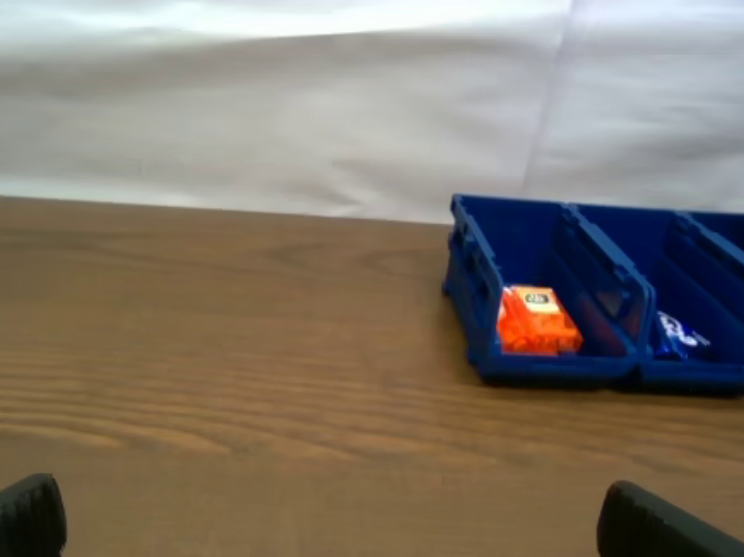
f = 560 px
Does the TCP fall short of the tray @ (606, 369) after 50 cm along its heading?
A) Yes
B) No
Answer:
B) No
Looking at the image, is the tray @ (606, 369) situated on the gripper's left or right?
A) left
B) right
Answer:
B) right
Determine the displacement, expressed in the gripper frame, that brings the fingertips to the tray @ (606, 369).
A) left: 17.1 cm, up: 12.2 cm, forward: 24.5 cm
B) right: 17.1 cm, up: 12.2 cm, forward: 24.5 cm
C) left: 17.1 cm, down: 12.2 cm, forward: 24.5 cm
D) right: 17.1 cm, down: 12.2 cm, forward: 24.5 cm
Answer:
D) right: 17.1 cm, down: 12.2 cm, forward: 24.5 cm
